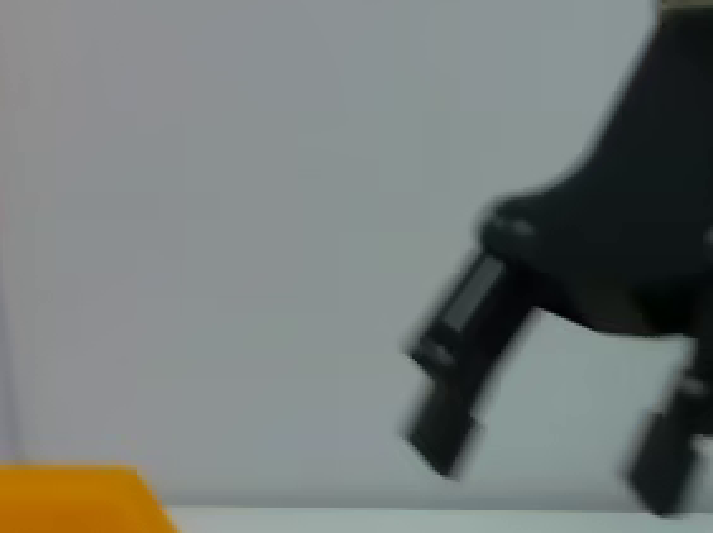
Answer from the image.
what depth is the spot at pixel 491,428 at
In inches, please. 31.9 inches
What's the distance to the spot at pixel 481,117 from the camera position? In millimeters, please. 782 millimeters
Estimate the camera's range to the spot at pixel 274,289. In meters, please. 0.824 meters
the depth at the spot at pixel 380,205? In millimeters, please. 802 millimeters
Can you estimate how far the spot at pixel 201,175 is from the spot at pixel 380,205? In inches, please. 3.8 inches
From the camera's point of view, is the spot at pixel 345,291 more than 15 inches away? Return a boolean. true
